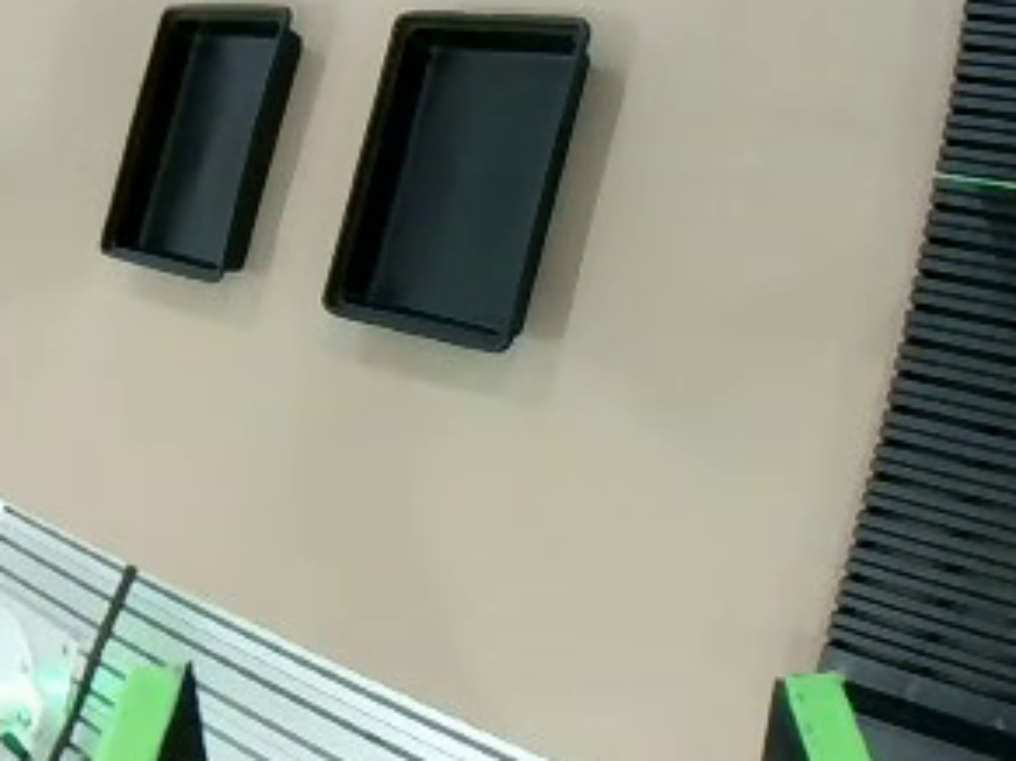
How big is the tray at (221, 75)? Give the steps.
Physical size ≈ 19.1 cm
Edges: (167, 272), (236, 8)
Apparent size = √((236 − 167)² + (272 − 8)²) = 273 px
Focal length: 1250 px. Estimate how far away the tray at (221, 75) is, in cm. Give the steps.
Depth = focal length × physical size / apparent size = 1250 × 19.1 / 273 = 87.5 cm
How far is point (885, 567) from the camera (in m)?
0.538
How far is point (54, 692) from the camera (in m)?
1.091
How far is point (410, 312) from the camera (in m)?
0.728
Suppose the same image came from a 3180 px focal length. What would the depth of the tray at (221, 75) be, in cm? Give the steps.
Depth = focal length × physical size / apparent size = 3180 × 19.1 / 273 = 222.5 cm
